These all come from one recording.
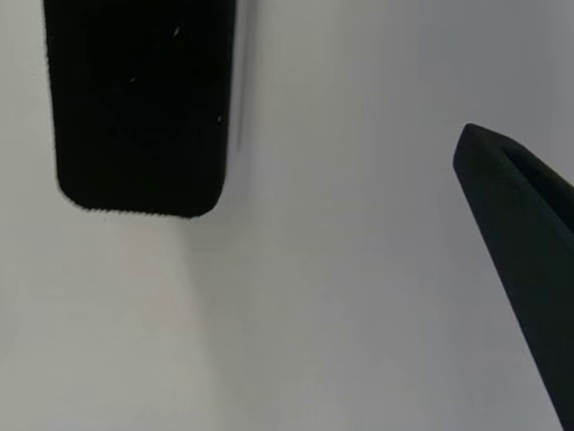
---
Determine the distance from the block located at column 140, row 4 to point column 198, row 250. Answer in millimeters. Roughly 115 mm.
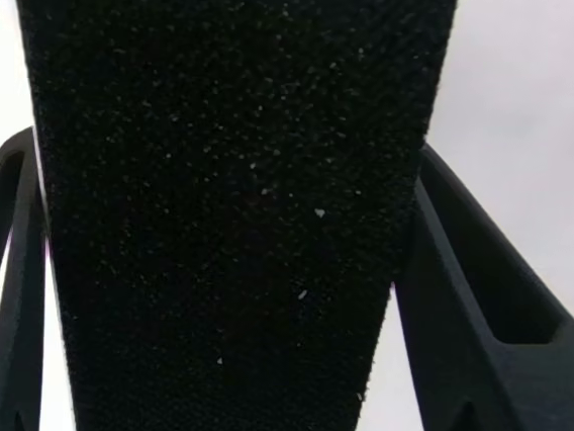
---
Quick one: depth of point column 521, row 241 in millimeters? Roughly 325 mm.
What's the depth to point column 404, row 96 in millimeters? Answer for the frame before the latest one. Roughly 244 mm.
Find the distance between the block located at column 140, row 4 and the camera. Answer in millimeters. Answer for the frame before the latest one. Roughly 203 mm.
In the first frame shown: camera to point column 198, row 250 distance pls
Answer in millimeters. Roughly 281 mm.
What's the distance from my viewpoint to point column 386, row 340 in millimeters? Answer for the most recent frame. Roughly 361 mm.
